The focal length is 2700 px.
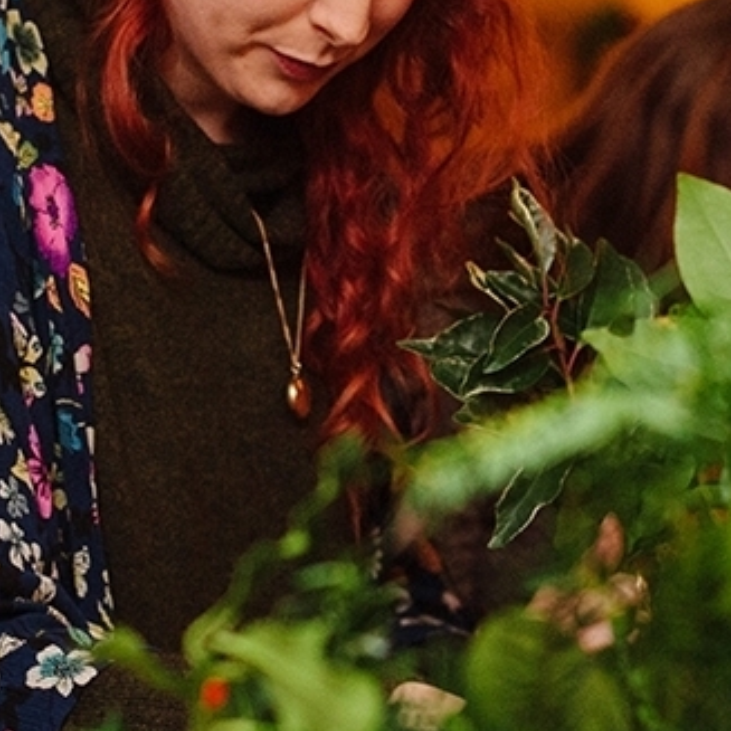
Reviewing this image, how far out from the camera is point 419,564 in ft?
5.40

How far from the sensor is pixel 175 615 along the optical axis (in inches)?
57.4

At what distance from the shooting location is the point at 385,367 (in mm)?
1604

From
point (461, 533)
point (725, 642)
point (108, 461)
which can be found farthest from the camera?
point (461, 533)

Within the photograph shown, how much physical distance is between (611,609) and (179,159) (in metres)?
0.73

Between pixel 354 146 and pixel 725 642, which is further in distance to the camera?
pixel 354 146

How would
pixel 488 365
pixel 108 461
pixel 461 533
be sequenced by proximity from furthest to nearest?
1. pixel 461 533
2. pixel 108 461
3. pixel 488 365

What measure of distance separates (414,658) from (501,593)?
923 mm

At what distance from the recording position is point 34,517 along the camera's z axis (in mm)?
1362

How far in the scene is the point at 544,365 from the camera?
1.21m

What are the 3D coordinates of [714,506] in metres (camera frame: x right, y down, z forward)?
(0.12, 0.05, 0.92)

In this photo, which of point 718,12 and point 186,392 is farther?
point 718,12

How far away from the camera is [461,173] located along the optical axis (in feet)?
5.44

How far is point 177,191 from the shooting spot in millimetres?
1503

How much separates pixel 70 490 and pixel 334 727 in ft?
2.48

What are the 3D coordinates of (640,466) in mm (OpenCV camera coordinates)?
(93, 34, 927)

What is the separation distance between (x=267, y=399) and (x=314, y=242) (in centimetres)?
11

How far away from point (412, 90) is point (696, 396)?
0.83 meters

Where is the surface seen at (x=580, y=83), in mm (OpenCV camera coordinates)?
(476, -626, 6012)

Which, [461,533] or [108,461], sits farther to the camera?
[461,533]

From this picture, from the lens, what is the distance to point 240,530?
151 centimetres

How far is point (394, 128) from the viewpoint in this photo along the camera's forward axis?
1.65 meters

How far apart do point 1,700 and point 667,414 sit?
58cm
